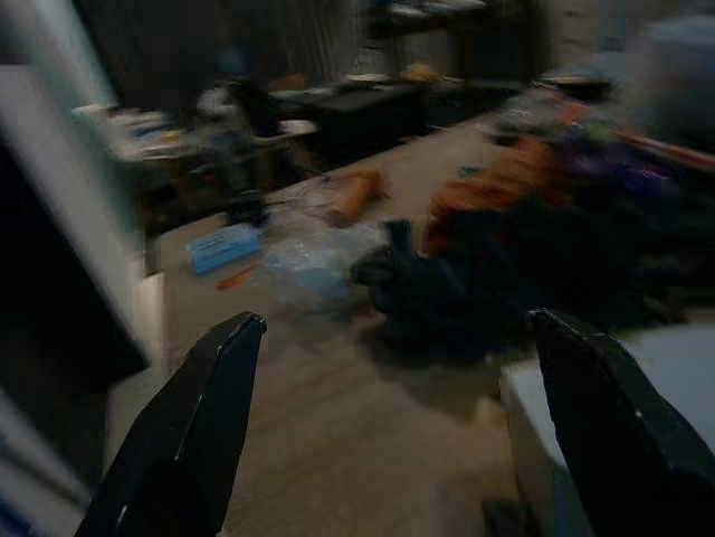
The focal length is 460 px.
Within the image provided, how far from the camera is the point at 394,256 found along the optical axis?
32.9cm

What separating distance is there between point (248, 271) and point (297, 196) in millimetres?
157

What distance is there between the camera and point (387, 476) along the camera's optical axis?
24.0 cm

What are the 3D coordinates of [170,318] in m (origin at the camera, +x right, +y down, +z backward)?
(-0.176, 0.047, -0.416)

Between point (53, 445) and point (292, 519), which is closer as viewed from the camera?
point (292, 519)

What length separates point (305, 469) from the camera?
25.4 cm

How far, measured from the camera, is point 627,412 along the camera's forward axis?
0.07 m

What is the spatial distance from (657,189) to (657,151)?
1.60 inches

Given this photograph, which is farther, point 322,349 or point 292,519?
point 322,349

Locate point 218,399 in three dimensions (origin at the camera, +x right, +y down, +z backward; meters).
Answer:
(-0.025, 0.023, -0.080)

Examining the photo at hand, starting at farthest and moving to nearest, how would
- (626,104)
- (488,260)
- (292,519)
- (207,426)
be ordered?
(626,104) > (488,260) > (292,519) > (207,426)

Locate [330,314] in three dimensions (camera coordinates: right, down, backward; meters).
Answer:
(-0.027, 0.039, -0.372)

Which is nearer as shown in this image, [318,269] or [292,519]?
[292,519]

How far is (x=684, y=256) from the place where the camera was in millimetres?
320

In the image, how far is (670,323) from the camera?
284 mm

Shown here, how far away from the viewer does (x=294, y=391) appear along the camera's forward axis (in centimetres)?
30.8

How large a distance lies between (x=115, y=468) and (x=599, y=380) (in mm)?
79

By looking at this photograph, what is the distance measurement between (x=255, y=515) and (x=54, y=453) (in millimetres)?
805

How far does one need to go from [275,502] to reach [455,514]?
9.4 centimetres

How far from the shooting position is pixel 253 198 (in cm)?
59.0

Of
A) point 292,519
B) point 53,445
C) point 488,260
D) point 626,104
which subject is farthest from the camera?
point 53,445

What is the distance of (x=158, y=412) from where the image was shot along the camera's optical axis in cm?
7.1

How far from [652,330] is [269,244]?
372mm
